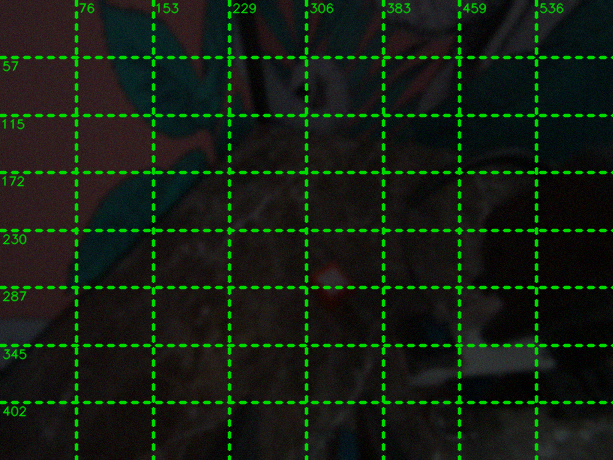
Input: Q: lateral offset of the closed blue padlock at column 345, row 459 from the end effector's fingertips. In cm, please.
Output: 3.6 to the right
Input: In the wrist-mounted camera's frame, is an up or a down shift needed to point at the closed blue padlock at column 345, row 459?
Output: down
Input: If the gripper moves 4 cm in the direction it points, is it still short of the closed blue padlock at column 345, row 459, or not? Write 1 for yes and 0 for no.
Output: 1
